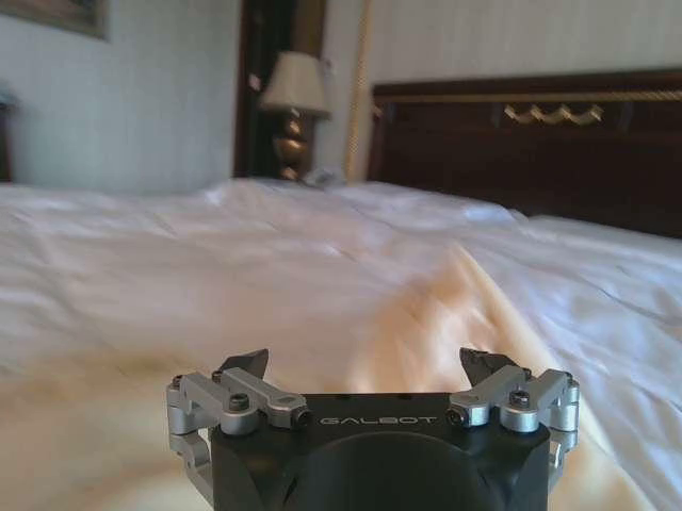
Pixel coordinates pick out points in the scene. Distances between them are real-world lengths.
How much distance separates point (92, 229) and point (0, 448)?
2.306 feet

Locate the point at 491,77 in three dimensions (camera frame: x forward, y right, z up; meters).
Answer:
(1.778, 0.632, 0.785)

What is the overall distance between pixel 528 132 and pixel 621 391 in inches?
55.33

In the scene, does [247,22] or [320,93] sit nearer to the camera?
[320,93]

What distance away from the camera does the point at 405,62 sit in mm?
2137

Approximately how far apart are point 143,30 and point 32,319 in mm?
3258

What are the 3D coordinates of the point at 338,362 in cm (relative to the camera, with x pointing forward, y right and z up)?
(47.2, -0.6, -11.4)

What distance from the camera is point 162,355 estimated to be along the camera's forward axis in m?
0.45

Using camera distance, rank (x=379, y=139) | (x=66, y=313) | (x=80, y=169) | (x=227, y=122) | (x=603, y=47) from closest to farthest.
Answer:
1. (x=66, y=313)
2. (x=603, y=47)
3. (x=379, y=139)
4. (x=80, y=169)
5. (x=227, y=122)

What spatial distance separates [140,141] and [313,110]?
1.56 m

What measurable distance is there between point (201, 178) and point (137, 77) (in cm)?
87.6

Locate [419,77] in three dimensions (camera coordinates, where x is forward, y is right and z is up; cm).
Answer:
(207.9, 37.7, 91.6)

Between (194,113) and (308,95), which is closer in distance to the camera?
(308,95)

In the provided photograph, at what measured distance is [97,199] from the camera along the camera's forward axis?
4.032 ft

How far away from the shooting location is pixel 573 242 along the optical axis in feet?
3.69

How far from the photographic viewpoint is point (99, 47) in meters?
2.86

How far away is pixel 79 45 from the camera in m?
2.78

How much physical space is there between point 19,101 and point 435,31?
2.61 meters

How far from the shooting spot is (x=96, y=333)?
471 mm

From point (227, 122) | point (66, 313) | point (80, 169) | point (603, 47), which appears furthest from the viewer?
point (227, 122)

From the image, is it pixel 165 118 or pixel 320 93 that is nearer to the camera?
pixel 320 93

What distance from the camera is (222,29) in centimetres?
334.3

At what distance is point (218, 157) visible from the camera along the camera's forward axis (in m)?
3.60
